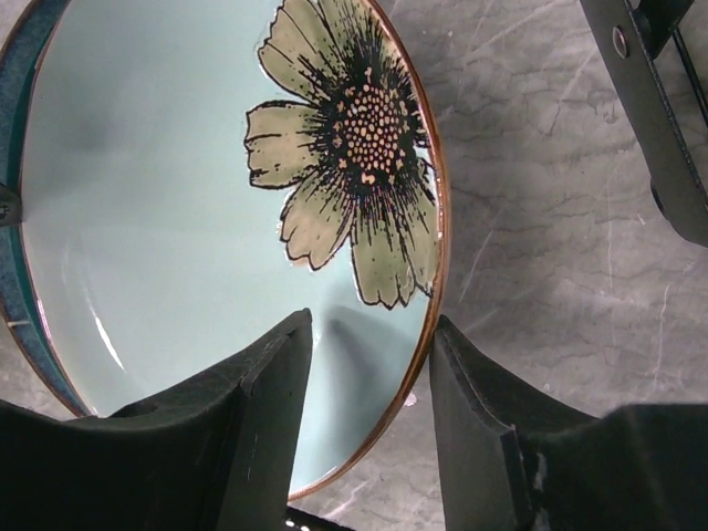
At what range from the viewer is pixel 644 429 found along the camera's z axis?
0.031 metres

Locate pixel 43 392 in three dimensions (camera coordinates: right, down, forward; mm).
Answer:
(-189, 77, 303)

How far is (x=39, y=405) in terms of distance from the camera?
30.8 cm

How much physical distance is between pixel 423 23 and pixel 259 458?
6.57 inches

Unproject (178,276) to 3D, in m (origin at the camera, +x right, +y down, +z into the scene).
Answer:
(-0.069, 0.004, 0.195)

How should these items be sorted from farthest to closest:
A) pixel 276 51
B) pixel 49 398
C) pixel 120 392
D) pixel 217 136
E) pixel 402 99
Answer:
pixel 49 398 > pixel 120 392 > pixel 217 136 > pixel 276 51 > pixel 402 99

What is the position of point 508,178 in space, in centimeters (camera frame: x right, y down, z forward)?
(5.9, -3.3, 17.9)

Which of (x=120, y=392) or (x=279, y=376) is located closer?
(x=279, y=376)

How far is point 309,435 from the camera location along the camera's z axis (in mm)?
156

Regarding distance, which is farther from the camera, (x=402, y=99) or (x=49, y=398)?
(x=49, y=398)

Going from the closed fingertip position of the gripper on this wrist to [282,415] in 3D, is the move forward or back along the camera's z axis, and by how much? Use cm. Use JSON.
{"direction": "back", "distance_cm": 4.2}

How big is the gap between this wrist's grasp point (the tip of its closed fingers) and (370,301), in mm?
7

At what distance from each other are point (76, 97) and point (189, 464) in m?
0.197

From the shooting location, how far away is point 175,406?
7.9 centimetres

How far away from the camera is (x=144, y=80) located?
19.0 centimetres

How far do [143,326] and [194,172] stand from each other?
6.8cm

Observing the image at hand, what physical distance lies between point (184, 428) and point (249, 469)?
0.075 feet

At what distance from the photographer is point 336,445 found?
0.150 m

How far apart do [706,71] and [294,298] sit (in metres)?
0.157

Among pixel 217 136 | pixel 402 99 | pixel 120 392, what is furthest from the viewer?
pixel 120 392

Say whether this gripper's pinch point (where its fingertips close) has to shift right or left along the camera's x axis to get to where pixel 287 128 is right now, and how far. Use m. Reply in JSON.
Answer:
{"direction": "left", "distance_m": 0.026}

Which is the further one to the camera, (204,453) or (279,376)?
(279,376)

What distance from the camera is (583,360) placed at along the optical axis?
0.176 metres

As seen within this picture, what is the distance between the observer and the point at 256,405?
89 millimetres

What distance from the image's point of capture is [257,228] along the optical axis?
176mm

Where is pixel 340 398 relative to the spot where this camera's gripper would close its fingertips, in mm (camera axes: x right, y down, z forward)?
(-9, 24, 4)
